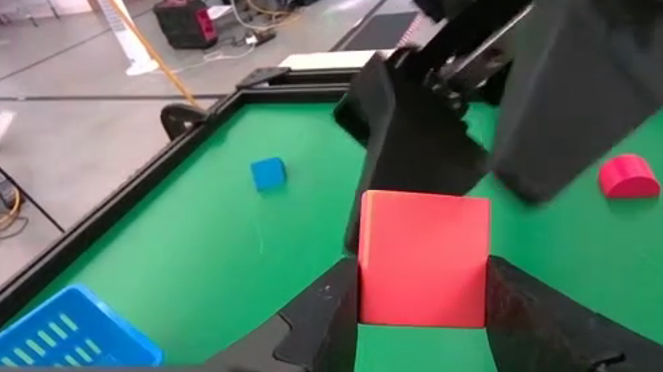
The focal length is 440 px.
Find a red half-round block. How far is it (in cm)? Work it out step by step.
Pixel: (627, 178)
Endpoints: (629, 154), (629, 197)
Size in the image = 197 - 154 = 43 px
Real size ≈ 3.4 cm
Distance = focal length * real size / size in the image = 440 * 3.4 / 43 = 34.8 cm
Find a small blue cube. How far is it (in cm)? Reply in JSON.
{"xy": [267, 170], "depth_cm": 42.8}
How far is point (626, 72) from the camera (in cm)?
8.6
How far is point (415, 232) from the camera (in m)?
0.10
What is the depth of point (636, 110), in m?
0.09
